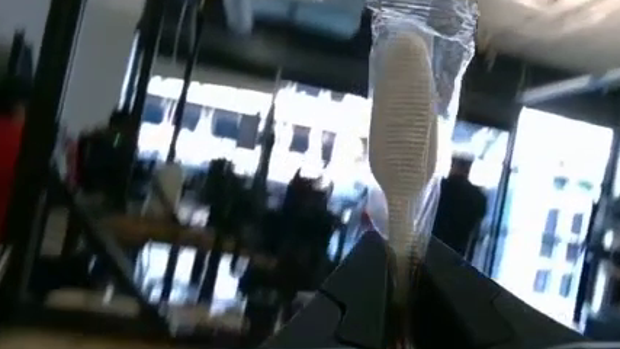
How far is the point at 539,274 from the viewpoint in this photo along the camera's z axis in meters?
4.54

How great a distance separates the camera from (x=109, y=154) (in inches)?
84.25

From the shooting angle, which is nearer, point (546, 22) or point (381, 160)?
point (381, 160)

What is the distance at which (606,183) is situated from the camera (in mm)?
4393

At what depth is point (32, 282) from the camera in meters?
0.72

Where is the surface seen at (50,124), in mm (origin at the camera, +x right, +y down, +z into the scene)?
(-366, -71, 706)

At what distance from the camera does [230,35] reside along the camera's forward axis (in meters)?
4.35

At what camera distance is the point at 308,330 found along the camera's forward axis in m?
0.06

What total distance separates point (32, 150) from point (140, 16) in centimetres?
335.1

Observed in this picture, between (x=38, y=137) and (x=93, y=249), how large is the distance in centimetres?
17.6

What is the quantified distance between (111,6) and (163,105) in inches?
31.84

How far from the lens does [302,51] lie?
4356 mm

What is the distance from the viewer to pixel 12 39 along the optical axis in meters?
3.60

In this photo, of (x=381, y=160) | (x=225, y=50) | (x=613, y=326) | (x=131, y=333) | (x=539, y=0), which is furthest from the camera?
(x=225, y=50)

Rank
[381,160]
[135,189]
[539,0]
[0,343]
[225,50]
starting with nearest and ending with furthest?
[381,160] → [0,343] → [135,189] → [539,0] → [225,50]

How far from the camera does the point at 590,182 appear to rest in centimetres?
448.1

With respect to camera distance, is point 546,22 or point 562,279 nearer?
point 546,22

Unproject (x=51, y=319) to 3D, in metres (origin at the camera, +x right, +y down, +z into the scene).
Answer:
(-0.374, 0.211, 0.724)

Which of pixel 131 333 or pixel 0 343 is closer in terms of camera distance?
pixel 0 343

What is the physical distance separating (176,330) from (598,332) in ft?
10.71

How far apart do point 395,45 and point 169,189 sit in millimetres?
2030

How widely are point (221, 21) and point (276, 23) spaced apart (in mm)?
490

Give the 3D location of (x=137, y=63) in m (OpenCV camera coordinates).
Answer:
(-1.276, -0.829, 3.653)
